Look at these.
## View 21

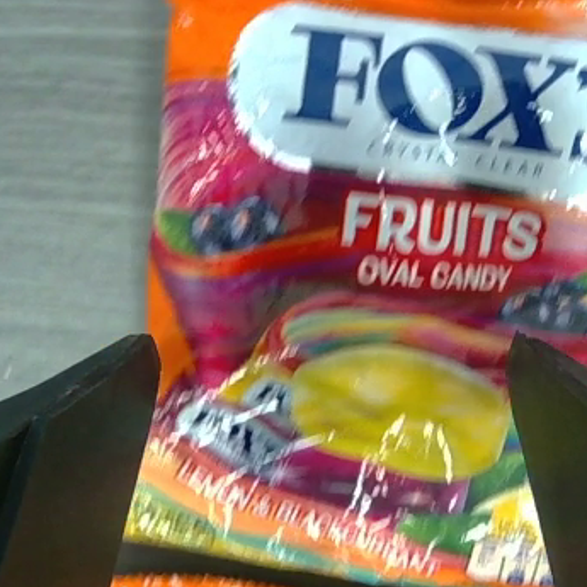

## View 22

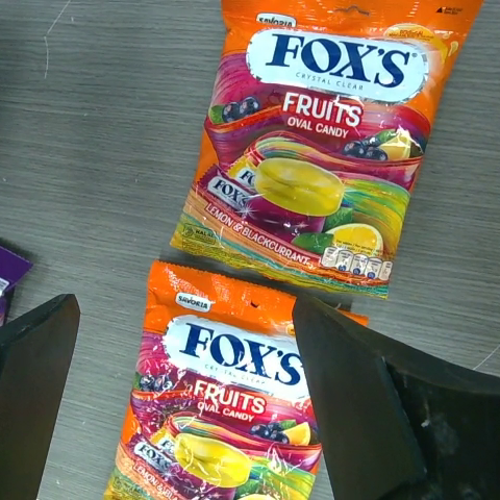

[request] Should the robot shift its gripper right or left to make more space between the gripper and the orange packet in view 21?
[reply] left
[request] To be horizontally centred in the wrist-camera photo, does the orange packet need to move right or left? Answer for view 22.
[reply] left
